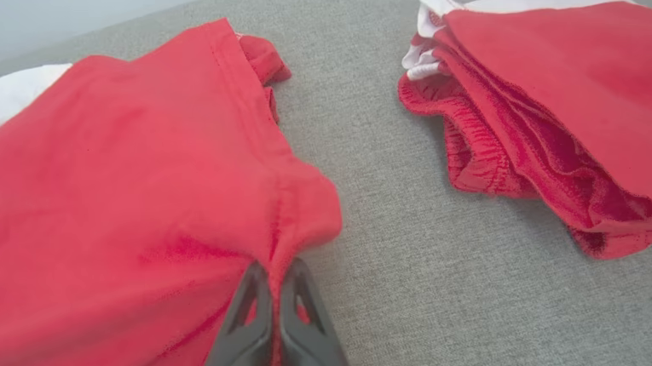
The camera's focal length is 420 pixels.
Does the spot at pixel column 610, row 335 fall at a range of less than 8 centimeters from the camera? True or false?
false
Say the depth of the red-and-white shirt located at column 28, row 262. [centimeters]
16.1 centimeters
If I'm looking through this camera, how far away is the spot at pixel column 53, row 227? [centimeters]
16.9 centimeters
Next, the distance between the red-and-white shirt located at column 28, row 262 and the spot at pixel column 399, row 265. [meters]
0.162 meters
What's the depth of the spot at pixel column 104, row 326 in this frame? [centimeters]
14.1 centimeters
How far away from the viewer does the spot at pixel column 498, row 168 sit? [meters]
0.190 meters
